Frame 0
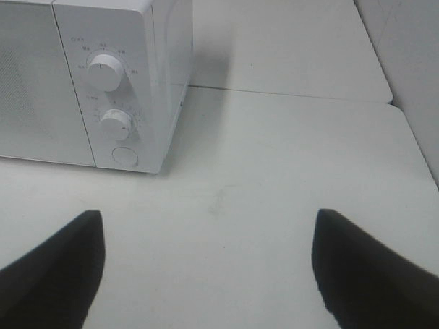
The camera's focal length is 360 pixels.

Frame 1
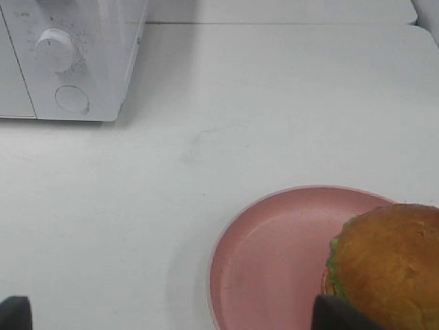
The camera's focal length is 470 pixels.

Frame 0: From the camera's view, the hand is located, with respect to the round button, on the right.
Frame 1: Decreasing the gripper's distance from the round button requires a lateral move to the left.
